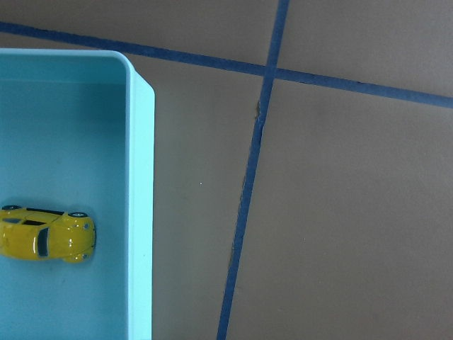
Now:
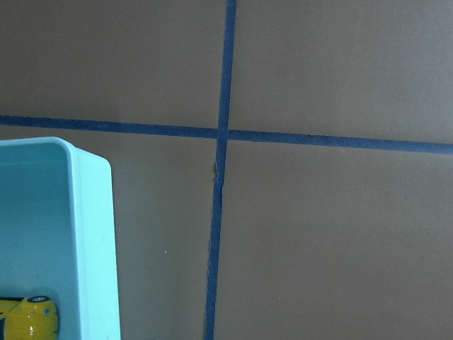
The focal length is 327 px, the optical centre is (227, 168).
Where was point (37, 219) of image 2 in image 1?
[79, 138]
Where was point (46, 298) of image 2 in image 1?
[85, 215]
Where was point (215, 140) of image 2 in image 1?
[262, 78]
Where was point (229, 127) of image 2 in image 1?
[278, 66]
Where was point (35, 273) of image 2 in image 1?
[75, 190]
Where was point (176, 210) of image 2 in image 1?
[215, 145]
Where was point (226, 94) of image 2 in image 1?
[278, 29]
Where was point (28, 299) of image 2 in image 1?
[69, 214]
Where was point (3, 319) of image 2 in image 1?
[46, 229]
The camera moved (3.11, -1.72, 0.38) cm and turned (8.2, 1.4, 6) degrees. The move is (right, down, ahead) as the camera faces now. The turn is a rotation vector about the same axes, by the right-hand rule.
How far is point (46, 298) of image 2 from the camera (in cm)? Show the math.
Match in image 1: (85, 215)
Lens distortion: small
Without the rotation = (85, 215) rotated by (-8.2, -1.4, -6) degrees = (79, 281)
Shift in x = 79 − 46 = 33 px
Pixels from centre = 79 − 227 = -148 px
Depth = (focal length × move right − pixels from centre × move ahead) ÷ shift = (327 × 3.11 − (-148) × 0.38) ÷ 33 = (1016.97 − (-56.24)) ÷ 33 = 1073.21 ÷ 33 = 32.5 cm
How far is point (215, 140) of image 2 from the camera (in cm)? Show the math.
Match in image 1: (262, 78)
Lens distortion: small
Without the rotation = (262, 78) rotated by (-8.2, -1.4, -6) degrees = (246, 124)
Shift in x = 246 − 215 = 31 px
Pixels from centre = 246 − 227 = 19 px
Depth = (focal length × move right − pixels from centre × move ahead) ÷ shift = (327 × 3.11 − 19 × 0.38) ÷ 31 = (1016.97 − 7.22) ÷ 31 = 1009.75 ÷ 31 = 32.6 cm
